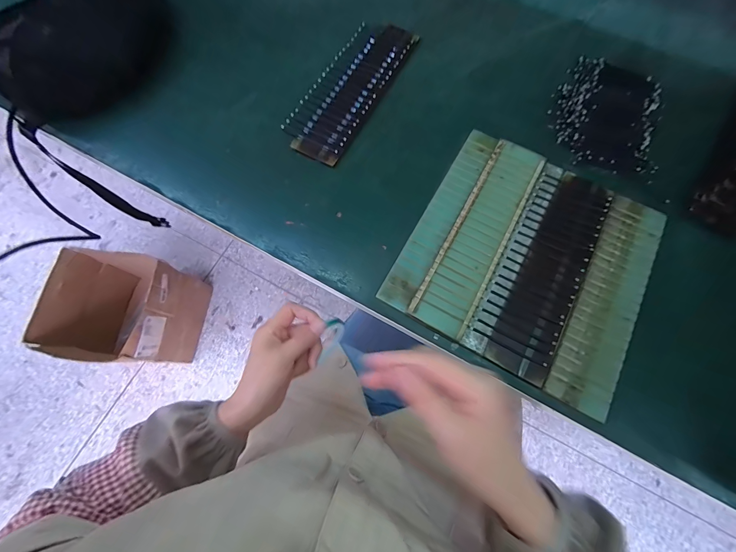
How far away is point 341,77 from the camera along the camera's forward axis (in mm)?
460

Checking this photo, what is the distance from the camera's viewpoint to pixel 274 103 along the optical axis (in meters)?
0.442

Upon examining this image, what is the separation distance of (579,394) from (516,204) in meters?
0.220

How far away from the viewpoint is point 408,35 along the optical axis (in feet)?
1.592

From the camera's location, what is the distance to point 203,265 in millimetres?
1175

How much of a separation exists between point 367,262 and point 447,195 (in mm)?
132

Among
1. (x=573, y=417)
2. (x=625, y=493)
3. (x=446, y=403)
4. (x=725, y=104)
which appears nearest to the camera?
(x=446, y=403)

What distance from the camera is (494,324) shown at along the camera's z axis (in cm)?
35.5

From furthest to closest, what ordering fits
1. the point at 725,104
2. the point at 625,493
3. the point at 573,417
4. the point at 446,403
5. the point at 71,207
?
the point at 71,207
the point at 625,493
the point at 725,104
the point at 573,417
the point at 446,403

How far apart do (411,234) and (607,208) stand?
23.9cm

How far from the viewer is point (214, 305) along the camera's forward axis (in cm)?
111.7

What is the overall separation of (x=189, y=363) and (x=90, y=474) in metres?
0.807

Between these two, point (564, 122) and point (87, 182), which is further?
point (87, 182)

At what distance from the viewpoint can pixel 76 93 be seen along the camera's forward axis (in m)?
0.430

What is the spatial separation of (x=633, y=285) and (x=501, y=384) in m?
0.270

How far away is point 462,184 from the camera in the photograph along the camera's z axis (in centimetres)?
40.8

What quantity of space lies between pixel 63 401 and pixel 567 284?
1.403 metres

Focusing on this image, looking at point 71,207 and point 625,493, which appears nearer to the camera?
point 625,493

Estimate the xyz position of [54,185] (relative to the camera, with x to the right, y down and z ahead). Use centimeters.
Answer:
(-116.2, -33.7, 121.2)

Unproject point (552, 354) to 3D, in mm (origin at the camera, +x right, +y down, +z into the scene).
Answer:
(192, 82, 341)

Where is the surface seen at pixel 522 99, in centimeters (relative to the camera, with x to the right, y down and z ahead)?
(21.5, -24.5, 45.3)

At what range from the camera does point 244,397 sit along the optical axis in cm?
33.4

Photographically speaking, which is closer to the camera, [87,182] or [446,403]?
[446,403]
